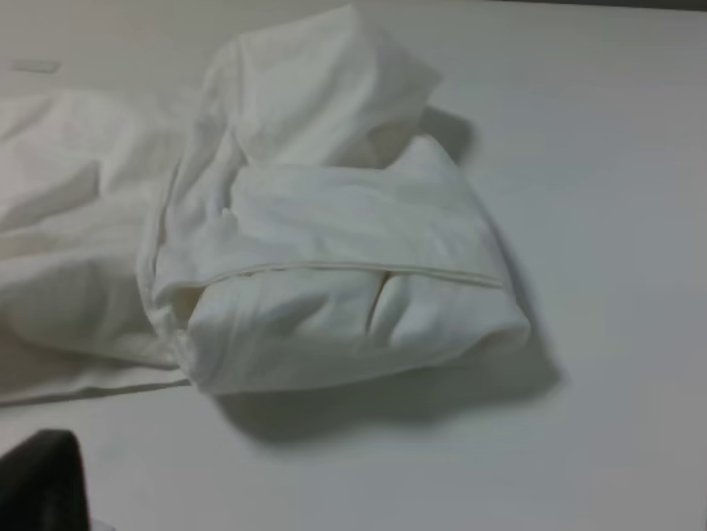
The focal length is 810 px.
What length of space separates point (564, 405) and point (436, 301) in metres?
0.09

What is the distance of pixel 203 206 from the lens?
45.0 cm

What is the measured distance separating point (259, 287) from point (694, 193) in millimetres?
300

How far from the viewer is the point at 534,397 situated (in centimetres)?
41.4

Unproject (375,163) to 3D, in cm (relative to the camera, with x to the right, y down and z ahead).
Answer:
(1.4, -6.3, 50.0)

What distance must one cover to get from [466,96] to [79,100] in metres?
0.26

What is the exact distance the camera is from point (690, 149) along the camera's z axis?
54.0cm

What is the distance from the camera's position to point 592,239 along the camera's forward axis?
488 mm

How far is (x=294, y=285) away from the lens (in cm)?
36.7

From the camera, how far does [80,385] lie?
0.42m

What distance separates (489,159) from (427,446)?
8.58 inches

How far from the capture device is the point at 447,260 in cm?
40.1

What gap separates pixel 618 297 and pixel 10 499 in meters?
0.41

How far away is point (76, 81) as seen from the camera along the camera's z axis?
592mm

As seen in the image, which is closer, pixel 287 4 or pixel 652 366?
pixel 652 366

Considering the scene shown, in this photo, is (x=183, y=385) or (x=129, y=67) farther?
(x=129, y=67)

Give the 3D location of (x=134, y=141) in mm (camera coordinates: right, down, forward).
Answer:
(-134, -76, 507)

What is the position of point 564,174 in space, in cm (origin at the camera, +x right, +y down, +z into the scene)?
(13.6, -5.9, 52.6)

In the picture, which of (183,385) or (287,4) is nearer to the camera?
(183,385)

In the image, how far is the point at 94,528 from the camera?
0.37 metres

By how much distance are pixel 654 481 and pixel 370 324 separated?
0.504 feet
